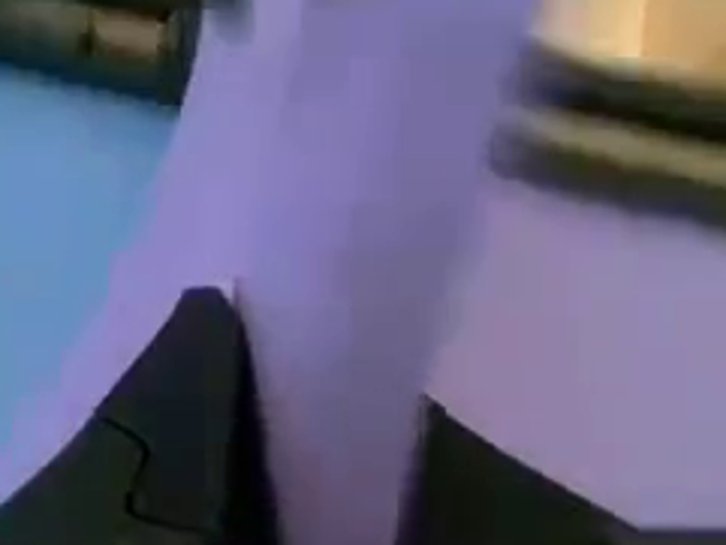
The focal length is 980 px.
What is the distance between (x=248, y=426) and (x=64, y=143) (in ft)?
1.189

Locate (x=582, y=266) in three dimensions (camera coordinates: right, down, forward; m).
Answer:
(0.084, -0.004, 0.414)

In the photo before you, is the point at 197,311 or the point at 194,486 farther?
the point at 197,311

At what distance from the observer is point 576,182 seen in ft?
1.427

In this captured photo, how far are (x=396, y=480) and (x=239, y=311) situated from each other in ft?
0.116

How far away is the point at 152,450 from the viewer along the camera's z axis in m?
0.067

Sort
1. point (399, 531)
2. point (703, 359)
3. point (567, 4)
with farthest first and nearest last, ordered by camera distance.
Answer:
point (567, 4) > point (703, 359) > point (399, 531)

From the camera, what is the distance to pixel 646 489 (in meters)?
0.362

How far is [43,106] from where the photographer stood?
43.2 cm

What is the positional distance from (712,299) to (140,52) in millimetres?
260

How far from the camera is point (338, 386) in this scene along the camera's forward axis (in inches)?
3.16

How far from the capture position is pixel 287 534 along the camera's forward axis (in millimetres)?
84

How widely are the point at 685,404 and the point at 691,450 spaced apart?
17 mm

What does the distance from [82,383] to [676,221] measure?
0.818ft

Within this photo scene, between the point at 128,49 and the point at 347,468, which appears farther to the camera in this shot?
the point at 128,49

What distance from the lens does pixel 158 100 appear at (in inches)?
17.18

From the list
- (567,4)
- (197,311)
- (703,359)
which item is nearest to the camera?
(197,311)

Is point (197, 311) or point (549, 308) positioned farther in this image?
point (549, 308)

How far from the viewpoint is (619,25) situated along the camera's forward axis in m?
0.506

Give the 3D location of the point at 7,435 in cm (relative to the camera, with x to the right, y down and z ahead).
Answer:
(-12.7, 5.9, 34.0)

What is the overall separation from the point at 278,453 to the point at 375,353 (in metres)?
0.012

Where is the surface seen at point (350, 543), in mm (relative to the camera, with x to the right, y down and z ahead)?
(-1, 18, 70)

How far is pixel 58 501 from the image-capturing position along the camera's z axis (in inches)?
2.34
